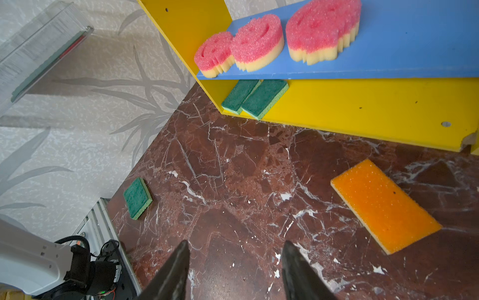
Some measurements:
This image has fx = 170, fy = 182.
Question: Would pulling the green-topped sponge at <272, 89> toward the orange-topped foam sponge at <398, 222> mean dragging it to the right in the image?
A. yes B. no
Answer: A

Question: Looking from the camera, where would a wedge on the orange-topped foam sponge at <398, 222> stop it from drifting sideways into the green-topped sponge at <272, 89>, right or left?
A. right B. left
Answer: B

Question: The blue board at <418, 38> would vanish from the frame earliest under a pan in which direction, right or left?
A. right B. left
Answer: B

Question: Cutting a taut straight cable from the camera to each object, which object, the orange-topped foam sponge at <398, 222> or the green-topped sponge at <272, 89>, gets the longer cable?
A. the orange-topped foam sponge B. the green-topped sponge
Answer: B

